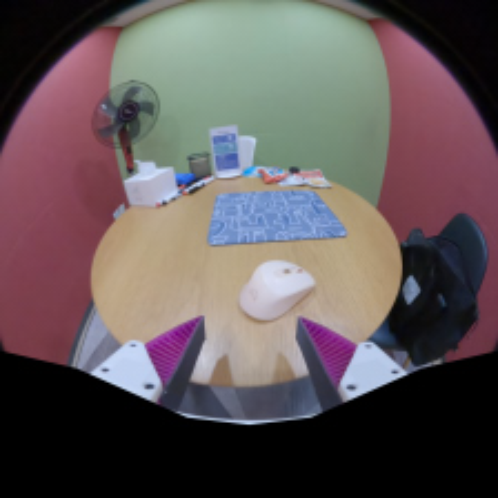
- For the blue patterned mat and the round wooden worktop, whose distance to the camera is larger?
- The blue patterned mat.
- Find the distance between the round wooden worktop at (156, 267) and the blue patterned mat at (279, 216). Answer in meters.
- 0.291 m.
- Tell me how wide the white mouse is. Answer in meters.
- 0.096 m.
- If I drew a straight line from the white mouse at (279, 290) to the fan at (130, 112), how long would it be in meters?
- 1.154 m.
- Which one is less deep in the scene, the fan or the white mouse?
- The white mouse.
